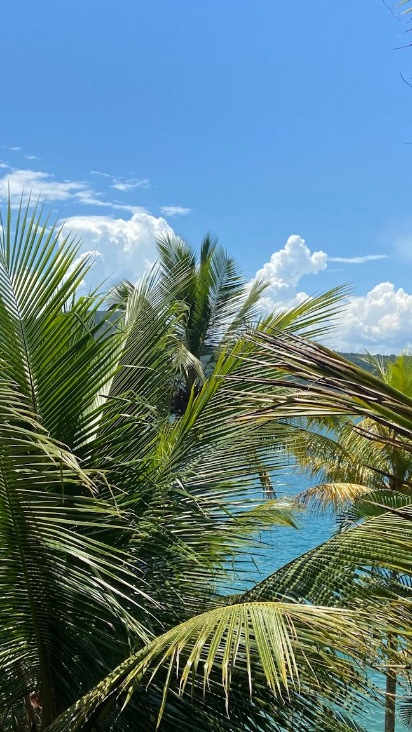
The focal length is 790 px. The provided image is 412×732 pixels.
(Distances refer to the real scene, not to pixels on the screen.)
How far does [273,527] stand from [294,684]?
176 cm

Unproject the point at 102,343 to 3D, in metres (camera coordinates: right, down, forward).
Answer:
(-0.48, -0.10, 3.68)

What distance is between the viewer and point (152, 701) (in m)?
3.44

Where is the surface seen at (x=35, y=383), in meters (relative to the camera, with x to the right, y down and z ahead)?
(-0.77, 0.08, 3.57)

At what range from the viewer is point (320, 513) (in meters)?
13.7

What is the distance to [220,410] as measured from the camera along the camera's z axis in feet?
13.5

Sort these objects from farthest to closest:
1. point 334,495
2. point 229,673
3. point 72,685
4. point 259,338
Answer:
point 334,495 > point 72,685 > point 229,673 > point 259,338

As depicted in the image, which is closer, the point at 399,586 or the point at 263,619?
the point at 263,619

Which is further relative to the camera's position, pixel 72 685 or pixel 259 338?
pixel 72 685

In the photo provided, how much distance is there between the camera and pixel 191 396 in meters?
3.99

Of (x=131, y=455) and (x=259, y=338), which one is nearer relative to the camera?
(x=259, y=338)

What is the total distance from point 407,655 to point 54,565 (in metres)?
1.48

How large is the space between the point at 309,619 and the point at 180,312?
244 cm

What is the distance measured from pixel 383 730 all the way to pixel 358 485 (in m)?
14.7

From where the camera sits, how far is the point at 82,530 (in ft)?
11.8

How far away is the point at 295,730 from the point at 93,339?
1.94 m

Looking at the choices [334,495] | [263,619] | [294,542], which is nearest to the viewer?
[263,619]

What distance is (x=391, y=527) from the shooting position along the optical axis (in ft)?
11.1

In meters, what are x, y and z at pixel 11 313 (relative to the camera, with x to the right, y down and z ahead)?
(-0.88, -0.23, 3.60)

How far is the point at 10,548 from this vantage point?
10.4ft

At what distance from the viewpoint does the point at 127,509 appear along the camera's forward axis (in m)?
3.81

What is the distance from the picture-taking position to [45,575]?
3230 millimetres

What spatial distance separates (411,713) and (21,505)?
11048 mm
